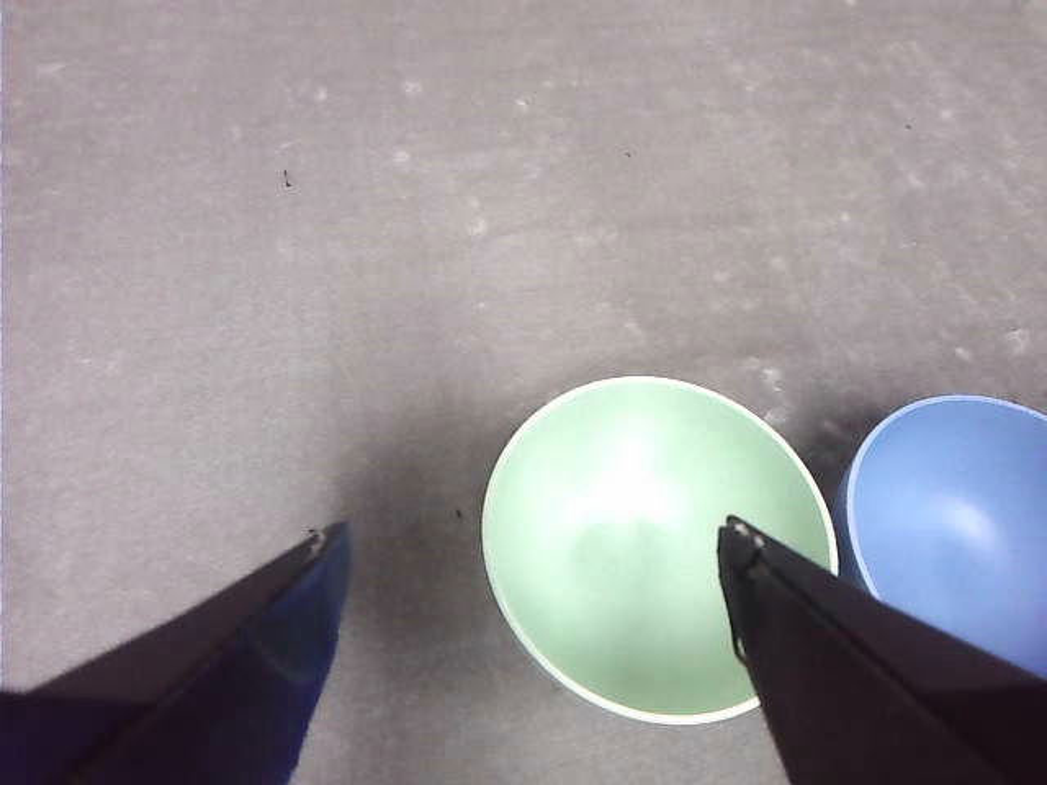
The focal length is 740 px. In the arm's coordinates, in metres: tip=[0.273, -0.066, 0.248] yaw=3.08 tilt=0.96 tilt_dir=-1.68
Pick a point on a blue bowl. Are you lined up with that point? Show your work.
Blue bowl: at (939, 514)
Spot straight below the gripper: (497, 761)
Offset right in the image: about 0.234 m
Offset up in the image: about 0.121 m
Image right, in the arm's axes = (cos(yaw), sin(yaw)) = (cos(3.08), sin(3.08)) = (-0.998, 0.062)
Image up, in the arm's axes = (-sin(yaw), cos(yaw)) = (-0.062, -0.998)
Move = offset right * image right + offset up * image up = 0.234 * (-0.998, 0.062) + 0.121 * (-0.062, -0.998) = (-0.241, -0.106) m
Target = tip + move = (0.273, -0.066) + (-0.241, -0.106) = (0.032, -0.172) m
Distance to move = sqrt((-0.241)^2 + (-0.106)^2) = 0.263 m
Lined up (within 0.02 m)? 0.263 >= 0.02, so no
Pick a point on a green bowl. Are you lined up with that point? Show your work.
Green bowl: at (612, 489)
Spot straight below the gripper: (497, 761)
Offset right in the image: about 0.056 m
Offset up in the image: about 0.126 m
Image right, in the arm's axes = (cos(yaw), sin(yaw)) = (cos(3.08), sin(3.08)) = (-0.998, 0.062)
Image up, in the arm's axes = (-sin(yaw), cos(yaw)) = (-0.062, -0.998)
Move = offset right * image right + offset up * image up = 0.056 * (-0.998, 0.062) + 0.126 * (-0.062, -0.998) = (-0.064, -0.122) m
Target = tip + move = (0.273, -0.066) + (-0.064, -0.122) = (0.209, -0.188) m
Distance to move = sqrt((-0.064)^2 + (-0.122)^2) = 0.138 m
Lined up (within 0.02 m)? 0.138 >= 0.02, so no
